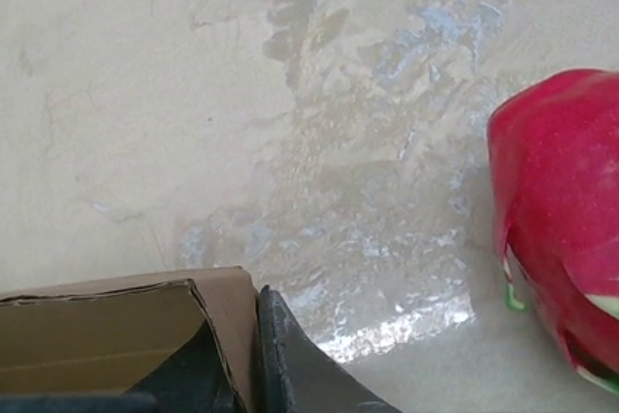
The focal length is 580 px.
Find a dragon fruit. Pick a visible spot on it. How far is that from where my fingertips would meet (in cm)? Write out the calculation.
Where the fingertips would meet: pixel (251, 304), depth ≈ 14.9 cm
Dragon fruit: pixel (600, 153), depth ≈ 16.7 cm
Forward = object depth − fingertip depth = 16.7 − 14.9 = 1.8 cm
Right of the fingertips ≈ 10.2 cm
Down from the fingertips ≈ -4.2 cm
Total distance = √(forward² + right² + down²) = √(1.8² + 10.2² + (-4.2)²) = 11.2 cm
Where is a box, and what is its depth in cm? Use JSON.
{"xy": [88, 336], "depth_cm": 17.4}
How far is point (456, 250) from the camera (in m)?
0.25
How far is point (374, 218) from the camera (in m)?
0.27
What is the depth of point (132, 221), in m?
0.30
